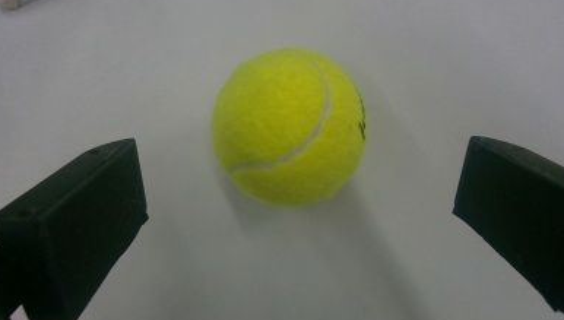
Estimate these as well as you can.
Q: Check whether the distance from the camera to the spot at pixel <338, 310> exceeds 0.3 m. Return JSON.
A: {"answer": false}
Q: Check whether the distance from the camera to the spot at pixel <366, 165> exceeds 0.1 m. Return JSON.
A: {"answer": true}
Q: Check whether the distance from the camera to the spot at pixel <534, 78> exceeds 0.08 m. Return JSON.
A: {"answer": true}
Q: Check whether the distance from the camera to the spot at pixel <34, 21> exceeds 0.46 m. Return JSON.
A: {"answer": false}
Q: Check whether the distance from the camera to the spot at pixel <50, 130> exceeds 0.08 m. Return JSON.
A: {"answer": true}
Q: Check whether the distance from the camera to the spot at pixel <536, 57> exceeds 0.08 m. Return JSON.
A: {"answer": true}
